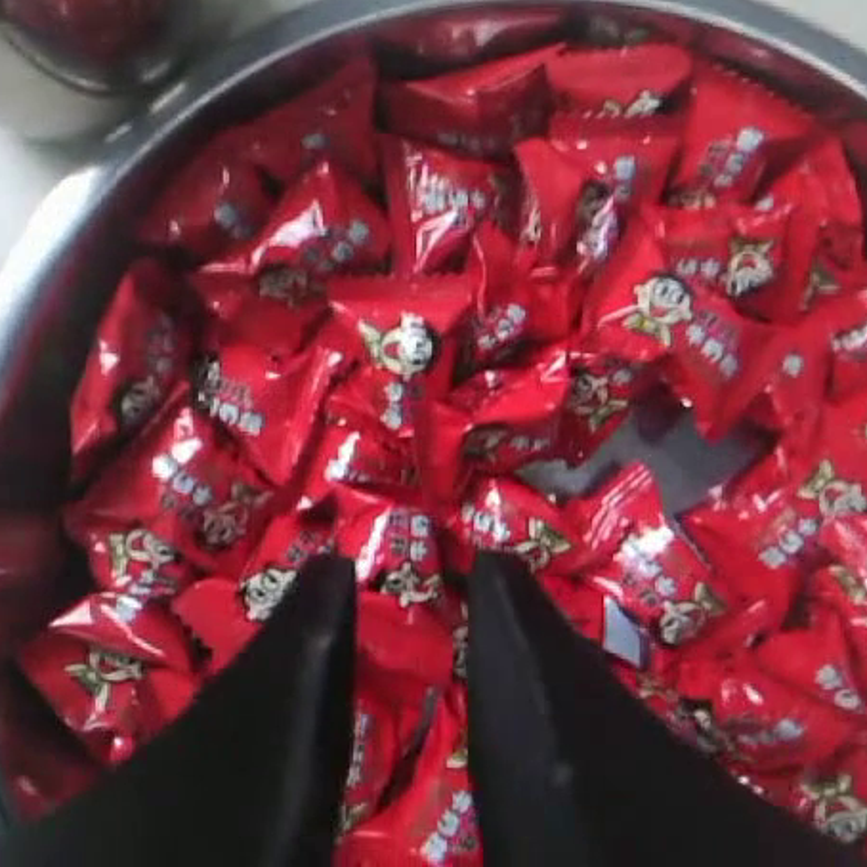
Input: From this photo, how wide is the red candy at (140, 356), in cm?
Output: 1.7
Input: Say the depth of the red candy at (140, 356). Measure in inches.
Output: 7.4
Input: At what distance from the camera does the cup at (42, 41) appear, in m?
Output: 0.157
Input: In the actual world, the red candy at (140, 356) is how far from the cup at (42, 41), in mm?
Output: 61
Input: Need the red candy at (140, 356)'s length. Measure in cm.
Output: 3.8
